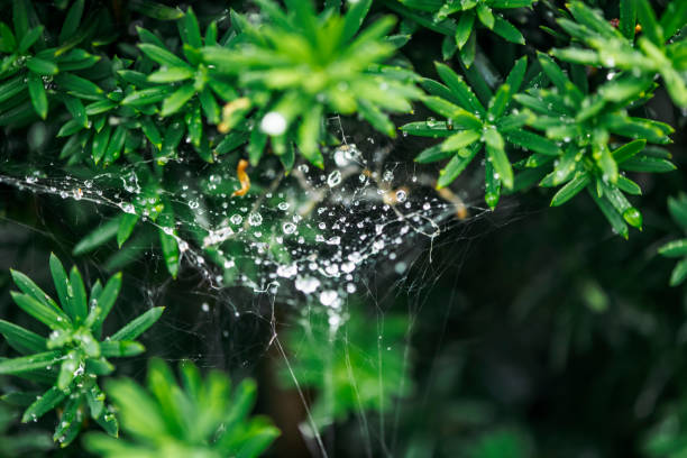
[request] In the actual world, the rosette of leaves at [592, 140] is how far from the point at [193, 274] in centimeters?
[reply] ~16.4 cm.
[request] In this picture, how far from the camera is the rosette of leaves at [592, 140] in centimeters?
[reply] ~18.9 cm.
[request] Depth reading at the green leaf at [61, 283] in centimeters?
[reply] ~20.0 cm.
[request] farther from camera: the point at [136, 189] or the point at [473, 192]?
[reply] The point at [473, 192].
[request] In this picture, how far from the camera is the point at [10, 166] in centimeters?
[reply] ~24.2 cm.
